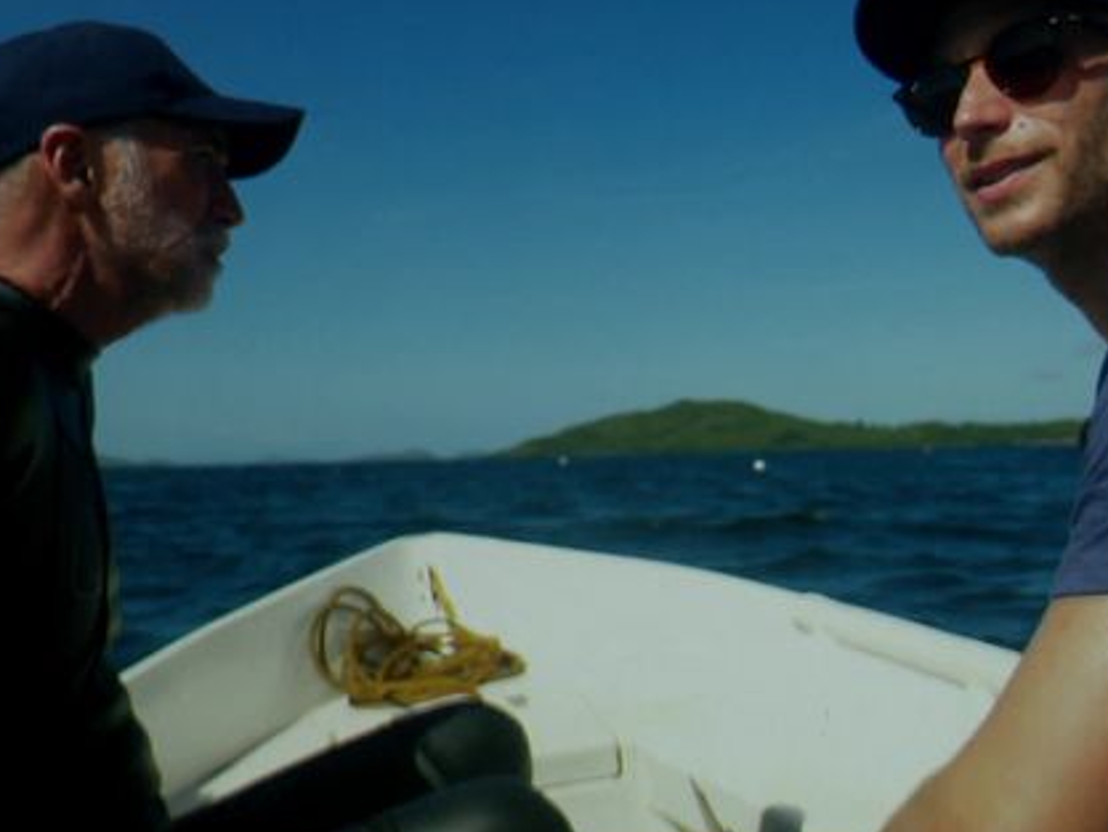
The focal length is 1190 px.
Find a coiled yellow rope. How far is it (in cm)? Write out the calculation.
Location: (405, 649)
Edge pixels: (312, 639), (524, 668)
Span in pixels = sqrt((524 - 312)^2 + (668 - 639)^2) = 214 px
Actual span ≈ 33.1 cm
Depth = focal length * actual span / span in pixels = 1190 * 33.1 / 214 = 184.1 cm
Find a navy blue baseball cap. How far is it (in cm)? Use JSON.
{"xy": [96, 97], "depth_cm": 95.6}
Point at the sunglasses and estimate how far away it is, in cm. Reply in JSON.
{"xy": [1003, 67], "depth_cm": 85.5}
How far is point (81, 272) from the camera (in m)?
0.992
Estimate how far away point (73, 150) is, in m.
0.958
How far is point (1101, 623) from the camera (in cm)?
65.0
